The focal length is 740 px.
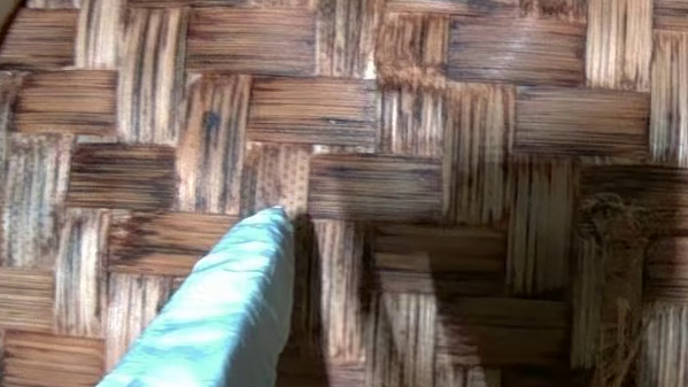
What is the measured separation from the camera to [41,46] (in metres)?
0.16

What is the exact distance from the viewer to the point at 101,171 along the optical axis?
0.15 metres

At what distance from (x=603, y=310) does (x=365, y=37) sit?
2.63 inches

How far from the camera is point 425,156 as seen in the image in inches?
5.39

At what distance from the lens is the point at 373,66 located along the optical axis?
0.14 metres

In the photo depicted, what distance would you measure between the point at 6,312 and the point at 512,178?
99 millimetres

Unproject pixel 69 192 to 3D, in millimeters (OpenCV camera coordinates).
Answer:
(-50, 0, 150)

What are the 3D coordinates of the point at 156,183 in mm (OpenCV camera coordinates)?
(-34, -2, 146)

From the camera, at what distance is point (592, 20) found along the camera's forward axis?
0.443ft

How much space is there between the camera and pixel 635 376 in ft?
0.42

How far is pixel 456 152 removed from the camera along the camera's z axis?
0.14 m

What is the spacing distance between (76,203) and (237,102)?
3.6 cm

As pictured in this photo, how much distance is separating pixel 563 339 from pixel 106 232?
0.09 meters

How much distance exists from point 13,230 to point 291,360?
59 millimetres

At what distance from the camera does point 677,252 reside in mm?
129

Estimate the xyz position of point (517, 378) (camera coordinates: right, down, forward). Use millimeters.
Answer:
(32, 34, 132)

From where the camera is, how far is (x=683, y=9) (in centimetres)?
13.4

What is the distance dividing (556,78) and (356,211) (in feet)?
0.14
